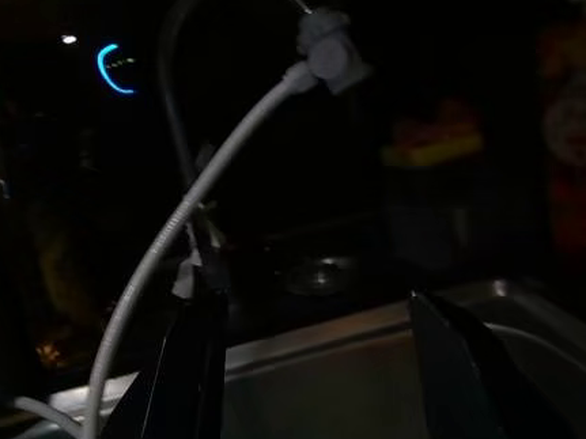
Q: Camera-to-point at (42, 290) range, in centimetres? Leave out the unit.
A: 45.7
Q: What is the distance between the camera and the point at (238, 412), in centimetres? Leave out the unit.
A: 45.5
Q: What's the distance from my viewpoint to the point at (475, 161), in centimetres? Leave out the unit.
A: 48.7
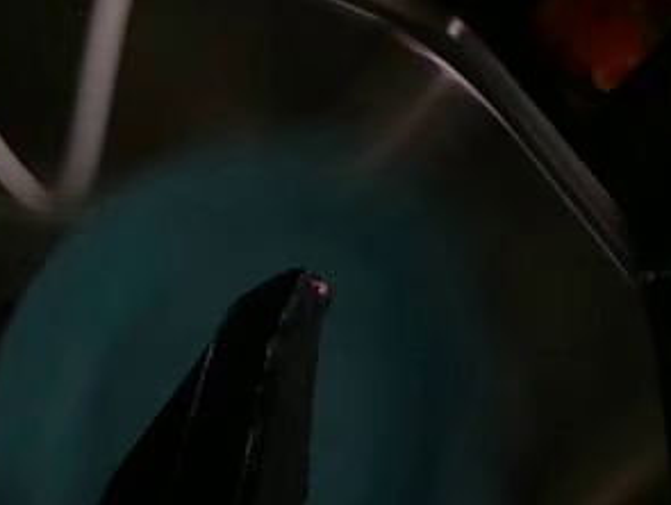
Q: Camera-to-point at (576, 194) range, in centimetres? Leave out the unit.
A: 54.4
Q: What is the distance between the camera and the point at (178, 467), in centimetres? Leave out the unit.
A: 7.8
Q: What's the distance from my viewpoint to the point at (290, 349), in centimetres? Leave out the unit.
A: 9.4
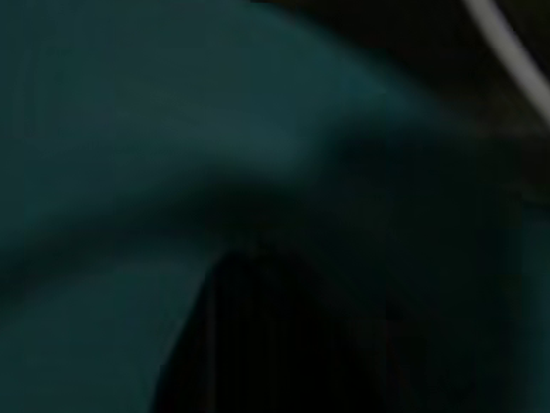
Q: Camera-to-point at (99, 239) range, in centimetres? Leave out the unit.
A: 10.9
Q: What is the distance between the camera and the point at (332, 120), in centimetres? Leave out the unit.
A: 12.2
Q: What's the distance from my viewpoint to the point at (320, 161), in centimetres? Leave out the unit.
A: 12.3
